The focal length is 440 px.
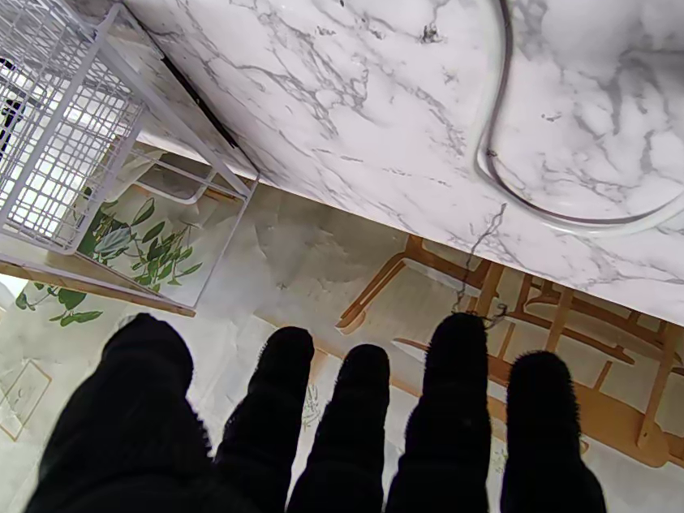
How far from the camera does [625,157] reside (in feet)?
0.680

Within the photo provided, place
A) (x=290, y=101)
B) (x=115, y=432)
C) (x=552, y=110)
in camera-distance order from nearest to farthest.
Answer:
(x=115, y=432), (x=552, y=110), (x=290, y=101)

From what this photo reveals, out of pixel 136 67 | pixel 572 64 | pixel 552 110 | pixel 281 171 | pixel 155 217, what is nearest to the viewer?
pixel 572 64

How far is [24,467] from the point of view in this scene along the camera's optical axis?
0.716m

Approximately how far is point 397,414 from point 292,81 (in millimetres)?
444

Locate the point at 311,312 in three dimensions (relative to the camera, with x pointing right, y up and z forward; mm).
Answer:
(-49, -87, 681)

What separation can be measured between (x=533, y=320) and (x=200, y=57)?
512mm

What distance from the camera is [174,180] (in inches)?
36.03

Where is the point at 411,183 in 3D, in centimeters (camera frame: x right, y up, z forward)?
(5.2, 5.5, 34.4)

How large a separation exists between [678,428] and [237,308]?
1.991ft

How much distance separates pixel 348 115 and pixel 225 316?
51.2cm

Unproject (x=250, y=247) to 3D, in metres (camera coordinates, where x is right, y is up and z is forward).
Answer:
(-0.162, 0.015, 0.775)

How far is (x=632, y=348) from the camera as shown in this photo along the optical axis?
0.567 m

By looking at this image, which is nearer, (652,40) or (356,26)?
(652,40)

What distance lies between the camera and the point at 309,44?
23.5 centimetres

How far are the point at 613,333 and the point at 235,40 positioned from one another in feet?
1.847

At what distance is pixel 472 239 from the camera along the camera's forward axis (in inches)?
15.83

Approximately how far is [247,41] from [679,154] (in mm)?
219

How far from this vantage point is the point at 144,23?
293 mm

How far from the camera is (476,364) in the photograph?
0.116 metres

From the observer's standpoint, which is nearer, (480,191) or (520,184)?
(520,184)

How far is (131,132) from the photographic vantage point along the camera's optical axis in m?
0.356
